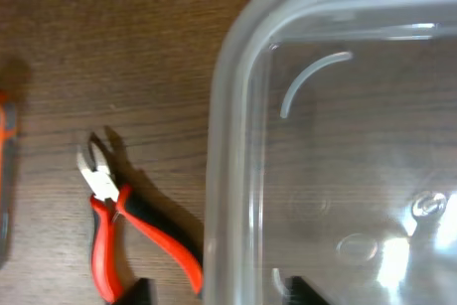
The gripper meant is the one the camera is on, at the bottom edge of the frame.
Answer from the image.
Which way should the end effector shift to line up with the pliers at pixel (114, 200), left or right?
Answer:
Left
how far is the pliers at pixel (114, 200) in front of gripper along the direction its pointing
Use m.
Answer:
0.076 m
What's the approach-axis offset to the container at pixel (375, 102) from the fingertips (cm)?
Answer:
7.8 cm
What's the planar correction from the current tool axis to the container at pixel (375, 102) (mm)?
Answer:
71 mm to the right, then 39 mm up
